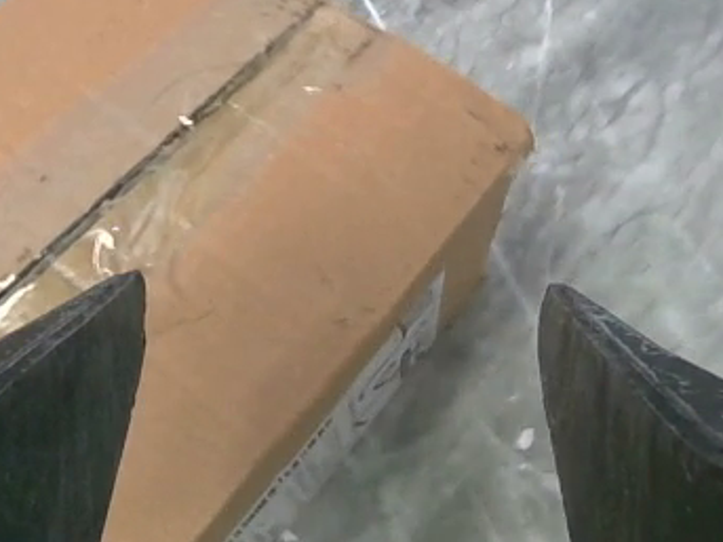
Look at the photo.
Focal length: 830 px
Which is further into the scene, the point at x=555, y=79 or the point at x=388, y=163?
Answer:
The point at x=555, y=79
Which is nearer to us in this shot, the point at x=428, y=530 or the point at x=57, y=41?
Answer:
The point at x=57, y=41
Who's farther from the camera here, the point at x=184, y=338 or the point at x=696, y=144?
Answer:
The point at x=696, y=144
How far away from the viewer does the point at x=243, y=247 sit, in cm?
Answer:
Around 22.6 centimetres
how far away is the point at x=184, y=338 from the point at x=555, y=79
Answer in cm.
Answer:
Around 23.5 centimetres
